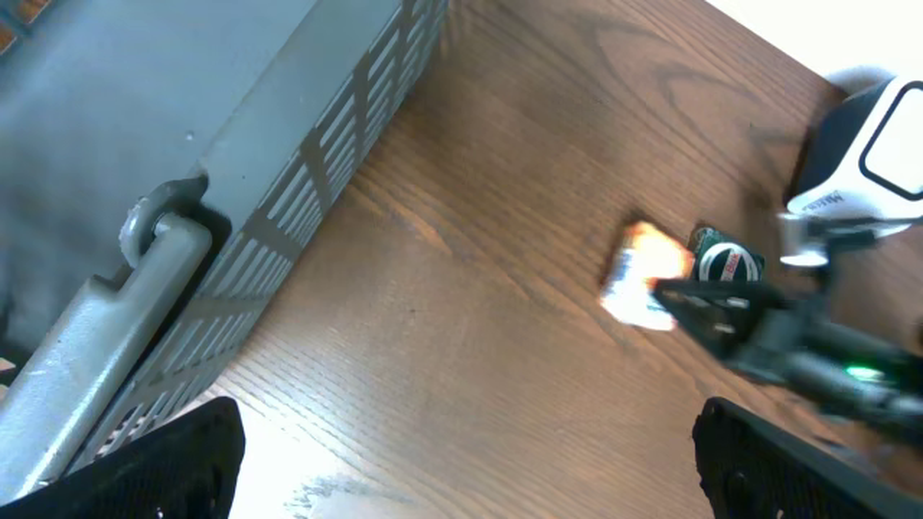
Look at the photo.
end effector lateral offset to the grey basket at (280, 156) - left 69mm
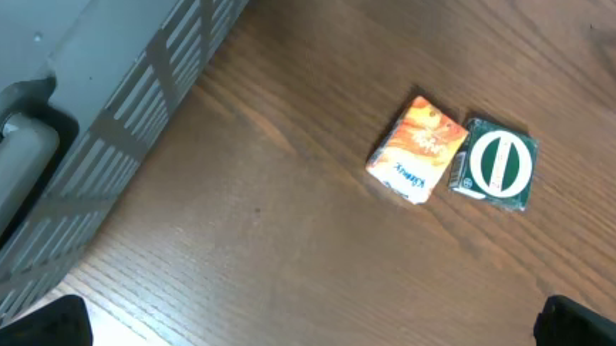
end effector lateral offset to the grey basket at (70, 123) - left 87mm
